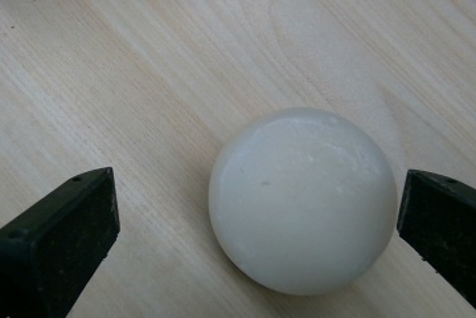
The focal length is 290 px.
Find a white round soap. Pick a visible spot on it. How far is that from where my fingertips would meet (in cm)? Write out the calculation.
Where the fingertips would meet: pixel (253, 175), depth: about 11.2 cm
White round soap: pixel (304, 192), depth: about 9.3 cm
Forward = object depth - fingertip depth = 9.3 - 11.2 = -1.9 cm
Right of the fingertips: about 1.5 cm
Down from the fingertips: about 0.4 cm
Total distance = sqrt(forward^2 + right^2 + down^2) = sqrt((-1.9)^2 + 1.5^2 + 0.4^2) = 2.5 cm
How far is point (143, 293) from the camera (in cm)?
13.4
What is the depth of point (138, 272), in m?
0.13
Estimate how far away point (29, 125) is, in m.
0.14
